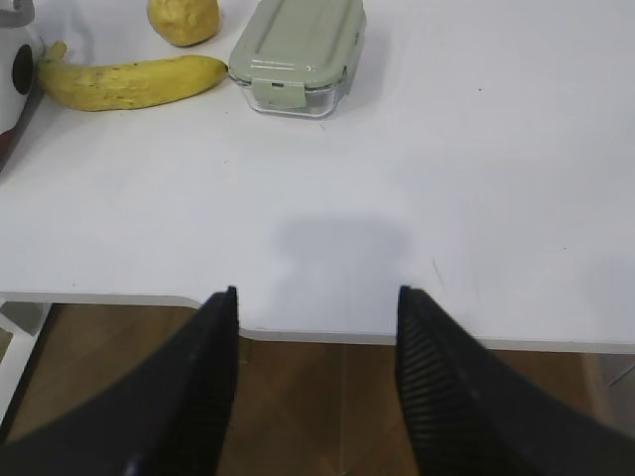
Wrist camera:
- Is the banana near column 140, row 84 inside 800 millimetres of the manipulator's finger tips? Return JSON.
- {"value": true}
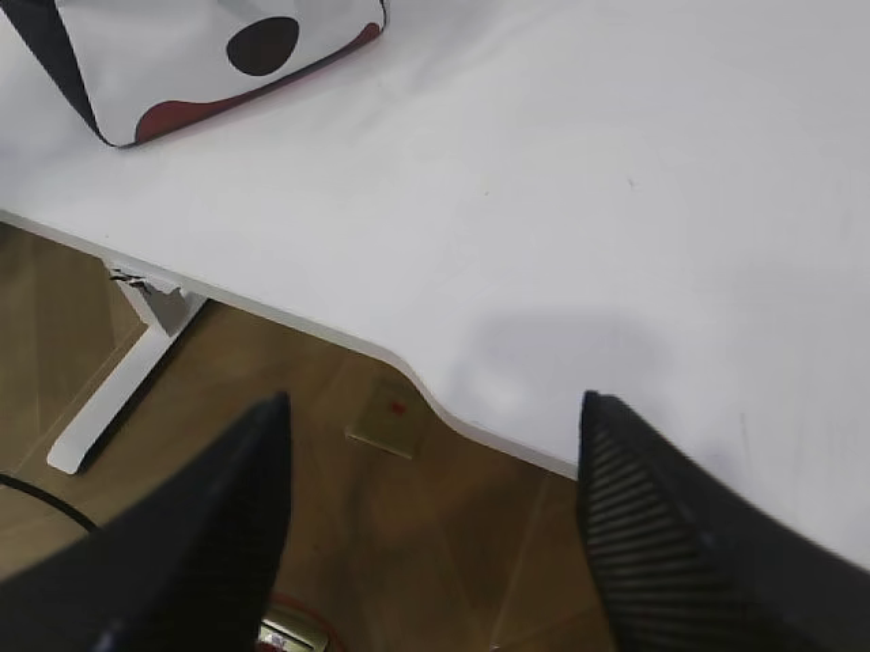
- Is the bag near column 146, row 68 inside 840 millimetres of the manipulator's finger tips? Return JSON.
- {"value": true}
